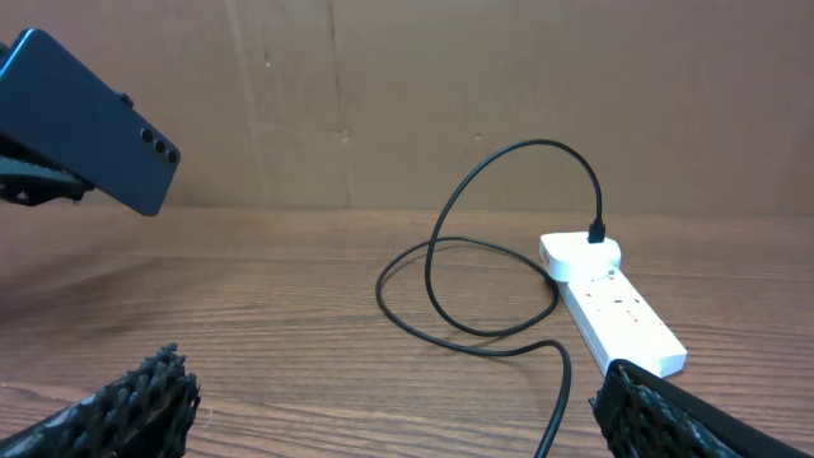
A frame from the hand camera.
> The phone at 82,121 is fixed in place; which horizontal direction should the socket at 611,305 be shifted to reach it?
left
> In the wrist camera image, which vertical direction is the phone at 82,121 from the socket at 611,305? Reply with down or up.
up
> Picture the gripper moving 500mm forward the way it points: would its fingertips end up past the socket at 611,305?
yes
